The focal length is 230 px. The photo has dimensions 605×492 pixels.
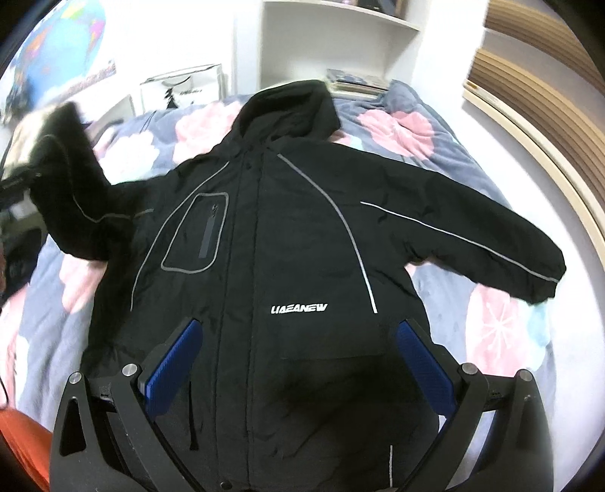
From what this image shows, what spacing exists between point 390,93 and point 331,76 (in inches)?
9.35

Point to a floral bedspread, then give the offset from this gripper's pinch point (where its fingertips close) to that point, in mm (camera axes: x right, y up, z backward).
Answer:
[492, 322], offset (350, -92, -178)

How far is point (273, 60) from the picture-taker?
716 mm

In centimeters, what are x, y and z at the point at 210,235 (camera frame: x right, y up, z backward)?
(-15.1, 2.8, -36.8)

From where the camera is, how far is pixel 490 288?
342mm

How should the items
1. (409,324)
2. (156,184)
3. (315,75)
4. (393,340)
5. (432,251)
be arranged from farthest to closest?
(315,75) > (156,184) > (432,251) > (393,340) > (409,324)

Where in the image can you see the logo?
[299, 309]

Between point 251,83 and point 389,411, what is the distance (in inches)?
36.61

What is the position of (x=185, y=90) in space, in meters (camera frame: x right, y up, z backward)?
(-0.450, 0.630, -0.659)

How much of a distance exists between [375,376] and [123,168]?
28.69 inches

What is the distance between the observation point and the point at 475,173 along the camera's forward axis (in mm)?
438

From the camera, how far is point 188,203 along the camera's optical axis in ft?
1.329

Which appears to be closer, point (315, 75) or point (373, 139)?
point (373, 139)

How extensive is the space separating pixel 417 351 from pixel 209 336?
265 mm

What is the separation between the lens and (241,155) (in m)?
0.460

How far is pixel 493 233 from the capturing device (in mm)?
353

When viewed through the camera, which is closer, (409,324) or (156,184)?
(409,324)

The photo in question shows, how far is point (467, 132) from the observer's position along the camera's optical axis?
47.2 centimetres

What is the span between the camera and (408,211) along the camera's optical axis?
0.405m
